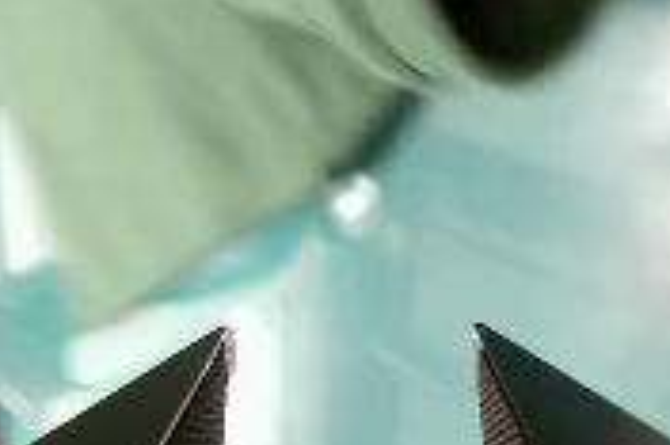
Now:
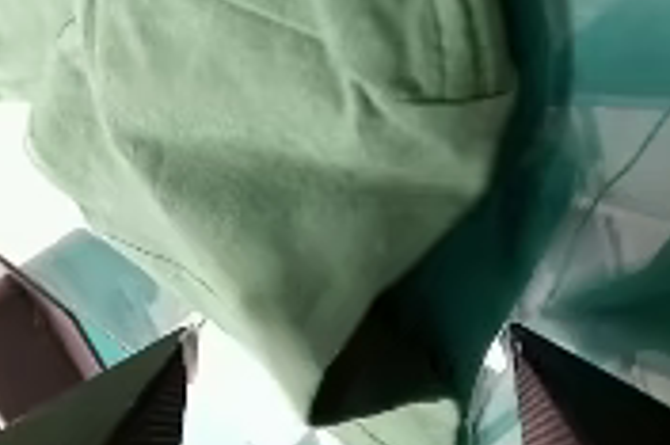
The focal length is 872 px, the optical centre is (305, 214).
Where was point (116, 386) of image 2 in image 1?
on the gripper
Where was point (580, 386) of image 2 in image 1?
on the gripper
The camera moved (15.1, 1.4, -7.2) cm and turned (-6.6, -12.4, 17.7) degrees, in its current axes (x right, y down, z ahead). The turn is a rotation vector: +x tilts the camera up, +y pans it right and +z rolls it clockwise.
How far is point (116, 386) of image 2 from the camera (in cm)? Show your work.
In image 1: it moves with the camera, so can't triangulate
Depth ≈ 13.8 cm
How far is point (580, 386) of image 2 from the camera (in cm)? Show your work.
In image 1: it moves with the camera, so can't triangulate
Depth ≈ 13.4 cm
